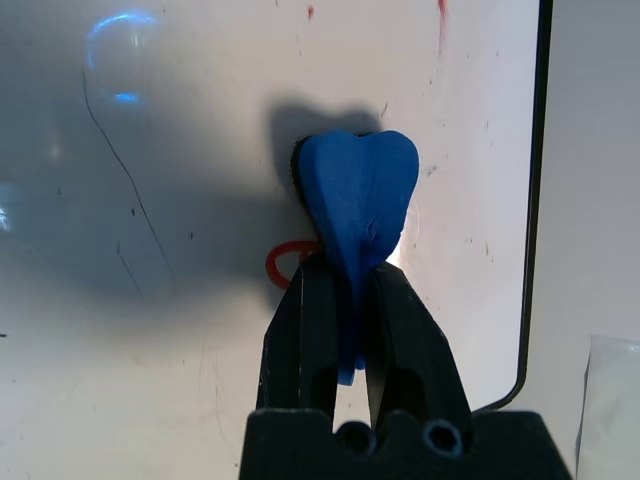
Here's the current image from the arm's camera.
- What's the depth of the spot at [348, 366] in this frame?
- 10.9 cm.
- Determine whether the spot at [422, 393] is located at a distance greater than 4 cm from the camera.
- Yes.
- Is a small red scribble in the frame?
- Yes.
